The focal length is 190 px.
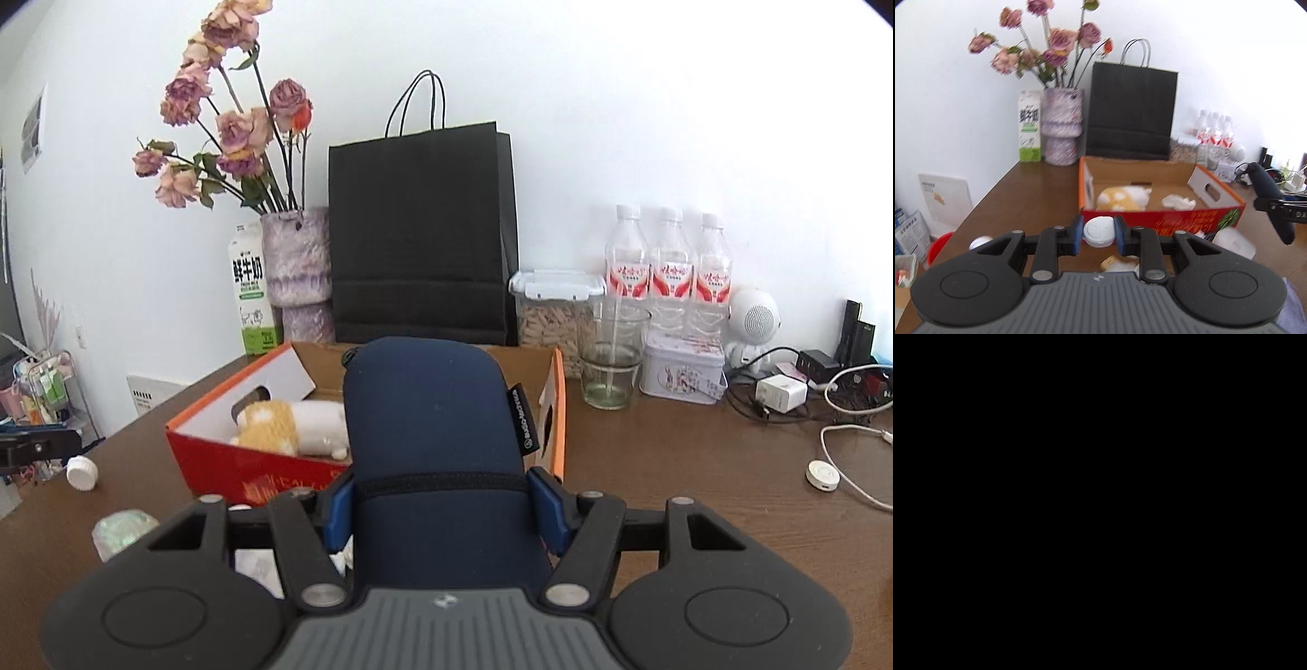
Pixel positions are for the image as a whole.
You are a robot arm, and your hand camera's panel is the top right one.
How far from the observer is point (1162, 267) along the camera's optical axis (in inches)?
2.50

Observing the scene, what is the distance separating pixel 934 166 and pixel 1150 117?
1030 millimetres

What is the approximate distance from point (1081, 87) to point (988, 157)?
1.548ft

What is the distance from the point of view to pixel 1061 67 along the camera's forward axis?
448 millimetres

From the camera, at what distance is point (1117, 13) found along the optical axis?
493 millimetres

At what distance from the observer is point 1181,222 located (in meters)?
0.291

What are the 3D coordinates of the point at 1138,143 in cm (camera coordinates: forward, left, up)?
(56.9, -11.7, 8.7)

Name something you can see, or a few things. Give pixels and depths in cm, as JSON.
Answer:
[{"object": "crumpled white tissue", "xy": [1179, 201], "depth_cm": 38.2}, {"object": "yellow-and-white plush toy", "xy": [1119, 198], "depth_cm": 33.3}, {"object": "wooden table", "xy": [1028, 190], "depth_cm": 44.3}, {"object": "small white round case", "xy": [1098, 232], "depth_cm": 12.4}, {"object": "red cardboard box", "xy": [1163, 220], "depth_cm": 28.5}]

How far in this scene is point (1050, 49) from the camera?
38.1cm

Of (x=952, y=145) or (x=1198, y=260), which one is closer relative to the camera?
(x=1198, y=260)

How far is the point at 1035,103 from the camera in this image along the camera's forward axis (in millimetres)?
540

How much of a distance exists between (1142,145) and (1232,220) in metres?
0.343

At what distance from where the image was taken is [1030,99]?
21.11 inches

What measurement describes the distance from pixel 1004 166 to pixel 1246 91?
1067mm

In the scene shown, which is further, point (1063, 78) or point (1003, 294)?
point (1063, 78)

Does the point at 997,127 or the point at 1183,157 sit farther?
the point at 997,127

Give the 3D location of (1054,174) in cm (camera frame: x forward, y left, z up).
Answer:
(53.3, 12.6, -0.7)

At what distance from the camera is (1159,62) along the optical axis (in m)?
0.565
